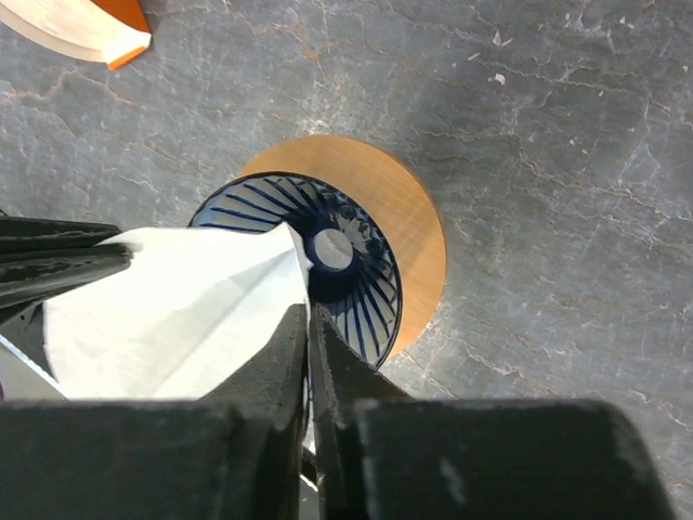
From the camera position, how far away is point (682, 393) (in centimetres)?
34.7

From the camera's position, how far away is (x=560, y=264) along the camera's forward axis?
345 mm

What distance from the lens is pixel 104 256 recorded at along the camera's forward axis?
129mm

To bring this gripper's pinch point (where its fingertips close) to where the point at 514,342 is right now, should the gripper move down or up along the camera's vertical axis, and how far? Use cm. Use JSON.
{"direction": "down", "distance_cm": 4.6}

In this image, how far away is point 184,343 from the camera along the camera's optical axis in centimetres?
16.0

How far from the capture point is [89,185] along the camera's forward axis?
1.407 feet

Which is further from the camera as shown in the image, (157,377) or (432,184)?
(432,184)

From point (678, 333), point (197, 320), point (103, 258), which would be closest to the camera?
point (103, 258)

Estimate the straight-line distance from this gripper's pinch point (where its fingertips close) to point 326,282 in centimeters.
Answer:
10.3

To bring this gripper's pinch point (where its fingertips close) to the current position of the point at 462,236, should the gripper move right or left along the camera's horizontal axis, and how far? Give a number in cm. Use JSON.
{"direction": "right", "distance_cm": 9.9}

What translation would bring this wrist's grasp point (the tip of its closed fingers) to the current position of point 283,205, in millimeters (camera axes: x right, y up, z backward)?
(-15, 42, -54)

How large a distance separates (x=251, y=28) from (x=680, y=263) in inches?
13.71

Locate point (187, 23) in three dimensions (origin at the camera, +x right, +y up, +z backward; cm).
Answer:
(-12.8, 19.1, -36.6)

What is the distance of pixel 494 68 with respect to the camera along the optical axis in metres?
0.32

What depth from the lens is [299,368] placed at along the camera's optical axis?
0.313 feet

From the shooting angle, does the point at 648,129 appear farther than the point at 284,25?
No

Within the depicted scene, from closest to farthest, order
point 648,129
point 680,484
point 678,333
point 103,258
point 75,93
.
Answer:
point 103,258, point 648,129, point 678,333, point 680,484, point 75,93

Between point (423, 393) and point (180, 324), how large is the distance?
0.28 meters

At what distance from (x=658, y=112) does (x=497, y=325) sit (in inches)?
6.92

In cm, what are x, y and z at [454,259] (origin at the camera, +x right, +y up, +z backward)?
(8.1, 0.0, -36.3)

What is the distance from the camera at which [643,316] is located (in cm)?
34.0

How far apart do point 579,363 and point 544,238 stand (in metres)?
0.10

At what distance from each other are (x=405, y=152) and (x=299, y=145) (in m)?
0.15

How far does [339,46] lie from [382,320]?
238mm

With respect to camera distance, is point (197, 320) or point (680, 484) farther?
point (680, 484)

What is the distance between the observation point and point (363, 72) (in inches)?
13.51

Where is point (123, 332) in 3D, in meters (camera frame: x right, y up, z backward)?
(-0.078, -0.025, -0.157)
